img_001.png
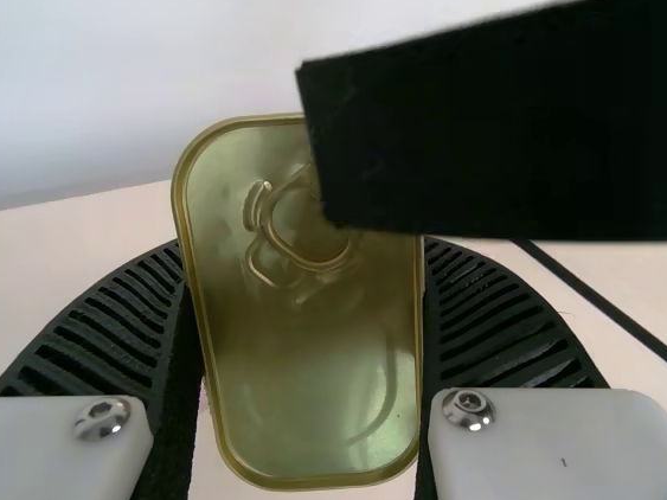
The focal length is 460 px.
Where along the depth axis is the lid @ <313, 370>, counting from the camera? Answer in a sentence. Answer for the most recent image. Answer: It's 10.6 centimetres away.
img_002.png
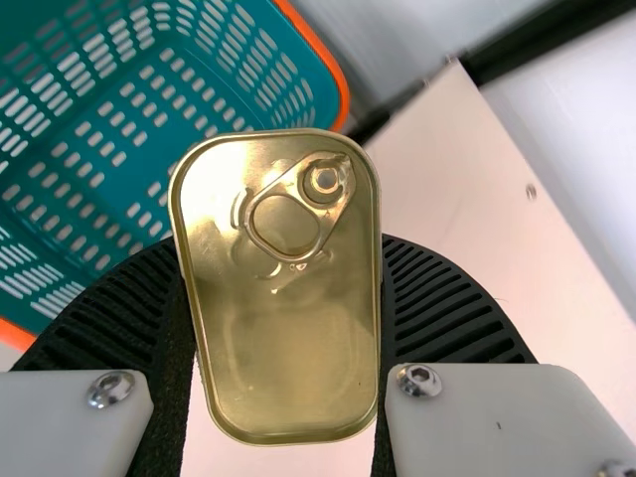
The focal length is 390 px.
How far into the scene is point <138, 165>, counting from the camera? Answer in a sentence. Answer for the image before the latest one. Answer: I'd estimate 48.5 centimetres.
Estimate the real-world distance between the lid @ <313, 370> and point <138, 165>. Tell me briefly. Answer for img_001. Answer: Best guess: 44.4 centimetres.
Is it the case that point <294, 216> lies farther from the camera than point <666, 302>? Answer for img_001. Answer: no
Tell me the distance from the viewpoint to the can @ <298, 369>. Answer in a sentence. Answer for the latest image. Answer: It's about 11.0 centimetres away.
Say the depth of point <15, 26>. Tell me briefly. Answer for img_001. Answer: Somewhere near 35.0 centimetres.
